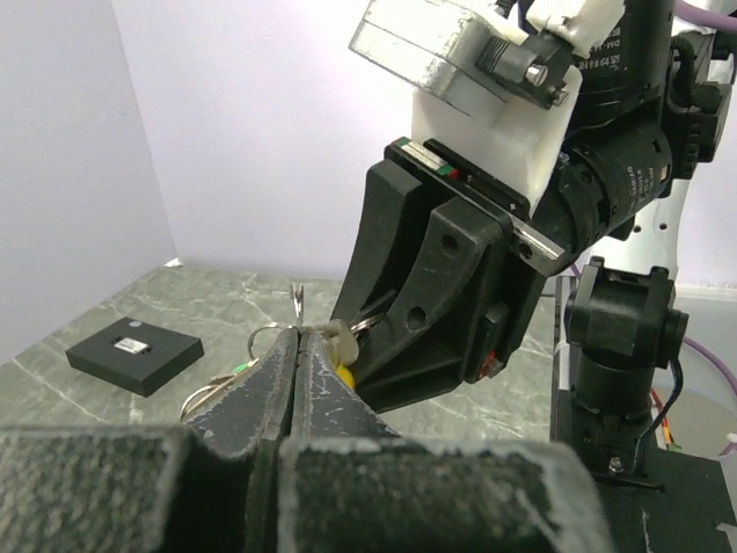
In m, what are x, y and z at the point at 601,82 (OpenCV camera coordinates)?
(0.090, -0.075, 0.202)

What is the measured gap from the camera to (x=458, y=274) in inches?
6.77

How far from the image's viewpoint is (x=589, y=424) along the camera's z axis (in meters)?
0.470

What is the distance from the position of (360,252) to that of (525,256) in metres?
0.062

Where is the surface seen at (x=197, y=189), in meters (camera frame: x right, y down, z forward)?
(-0.317, -0.161, 0.902)

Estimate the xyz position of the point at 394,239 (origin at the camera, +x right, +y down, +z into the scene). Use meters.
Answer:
(0.009, -0.014, 0.188)

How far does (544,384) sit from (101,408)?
0.501m

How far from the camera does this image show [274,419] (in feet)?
0.265

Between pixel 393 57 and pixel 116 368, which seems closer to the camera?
pixel 393 57

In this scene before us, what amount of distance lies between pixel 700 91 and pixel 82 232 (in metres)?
0.808

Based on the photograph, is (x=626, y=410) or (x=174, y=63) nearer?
(x=626, y=410)

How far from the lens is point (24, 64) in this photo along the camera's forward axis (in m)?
0.658

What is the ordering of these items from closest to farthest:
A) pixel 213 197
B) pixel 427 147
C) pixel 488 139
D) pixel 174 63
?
pixel 488 139 < pixel 427 147 < pixel 174 63 < pixel 213 197

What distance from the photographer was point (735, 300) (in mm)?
676

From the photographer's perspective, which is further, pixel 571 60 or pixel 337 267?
pixel 337 267

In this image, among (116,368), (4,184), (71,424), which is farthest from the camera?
(4,184)

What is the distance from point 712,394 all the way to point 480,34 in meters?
0.521

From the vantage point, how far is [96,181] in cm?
79.0

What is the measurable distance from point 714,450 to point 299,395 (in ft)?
1.618

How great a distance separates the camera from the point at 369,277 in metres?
0.200

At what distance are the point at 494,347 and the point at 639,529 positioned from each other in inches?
10.82

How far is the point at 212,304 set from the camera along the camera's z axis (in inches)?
30.54

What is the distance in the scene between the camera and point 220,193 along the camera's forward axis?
2.918 ft
